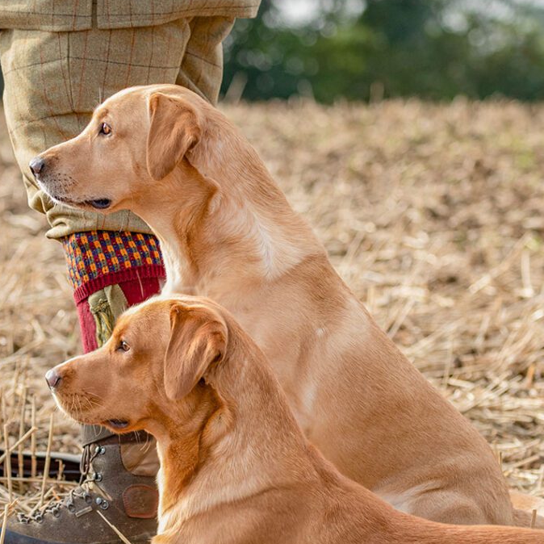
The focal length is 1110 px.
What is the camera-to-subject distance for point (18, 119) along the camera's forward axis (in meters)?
4.06

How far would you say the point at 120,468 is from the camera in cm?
390

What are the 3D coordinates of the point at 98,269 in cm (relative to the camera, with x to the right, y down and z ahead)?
(-62, -1, 394)

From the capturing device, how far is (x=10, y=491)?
411 centimetres

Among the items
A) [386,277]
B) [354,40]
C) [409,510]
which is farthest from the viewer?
[354,40]

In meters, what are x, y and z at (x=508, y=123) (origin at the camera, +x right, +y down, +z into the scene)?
(2.70, -1.70, 13.00)

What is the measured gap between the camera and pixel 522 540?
10.1ft

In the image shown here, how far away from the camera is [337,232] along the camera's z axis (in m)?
8.70

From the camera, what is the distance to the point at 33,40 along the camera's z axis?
390cm

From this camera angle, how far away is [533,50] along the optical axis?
27882 millimetres

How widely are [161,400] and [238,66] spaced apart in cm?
2350

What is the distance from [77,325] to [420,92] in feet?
71.5

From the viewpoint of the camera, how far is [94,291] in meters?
3.93

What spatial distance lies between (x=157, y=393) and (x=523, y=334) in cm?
386

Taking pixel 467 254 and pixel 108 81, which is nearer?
pixel 108 81

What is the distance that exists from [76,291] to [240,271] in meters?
0.64

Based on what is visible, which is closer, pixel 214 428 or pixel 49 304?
pixel 214 428

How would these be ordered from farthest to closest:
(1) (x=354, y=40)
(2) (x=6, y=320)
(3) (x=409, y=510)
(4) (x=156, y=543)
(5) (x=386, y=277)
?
(1) (x=354, y=40) > (5) (x=386, y=277) > (2) (x=6, y=320) > (3) (x=409, y=510) > (4) (x=156, y=543)

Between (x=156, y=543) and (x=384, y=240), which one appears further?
(x=384, y=240)

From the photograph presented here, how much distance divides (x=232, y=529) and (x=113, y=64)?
5.90 feet

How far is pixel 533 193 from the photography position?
9788 millimetres

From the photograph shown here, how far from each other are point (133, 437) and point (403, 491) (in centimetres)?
96

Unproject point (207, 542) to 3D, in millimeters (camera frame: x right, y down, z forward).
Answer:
(-176, 735, 2994)
